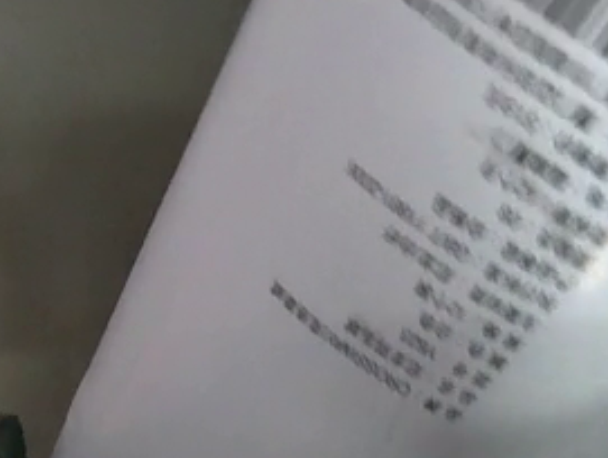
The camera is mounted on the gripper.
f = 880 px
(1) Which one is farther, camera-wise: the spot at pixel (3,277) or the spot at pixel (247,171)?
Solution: the spot at pixel (3,277)
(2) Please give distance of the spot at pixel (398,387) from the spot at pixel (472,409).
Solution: 0.8 centimetres
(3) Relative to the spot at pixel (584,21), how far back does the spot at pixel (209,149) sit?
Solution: 2.3 centimetres
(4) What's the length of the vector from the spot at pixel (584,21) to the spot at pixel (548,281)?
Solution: 2.3 centimetres
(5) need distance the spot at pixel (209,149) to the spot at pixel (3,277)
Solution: 8.5 centimetres
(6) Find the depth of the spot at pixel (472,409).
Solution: 8.7 centimetres
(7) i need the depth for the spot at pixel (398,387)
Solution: 8.7 centimetres
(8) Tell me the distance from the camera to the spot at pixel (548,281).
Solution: 8.0 centimetres
